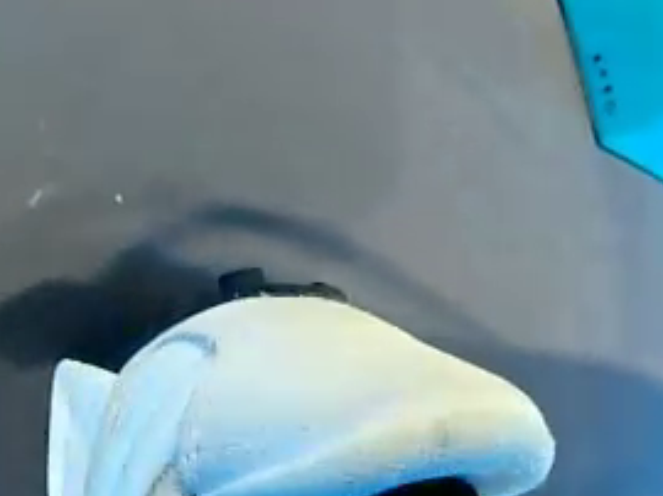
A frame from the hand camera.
hey which is further back, the surface at <467, 335> or the surface at <47, 222>
surface at <467, 335>
camera to the surface at <612, 136> distance pls
Answer in cm. Roughly is fine.
31
What depth would a depth sensor at the camera report for the surface at <600, 104>? Answer in cm. Roughly is fine.
32
Depth reading at the surface at <460, 6>? Answer in cm. Roughly is fine.
28
What's the range from the camera to the surface at <504, 239>? Answer in cm. Roughly is fine.
24
How far are the surface at <612, 136> and the surface at <504, 239> from each other? Answer in cm. Roughly is fine.
15
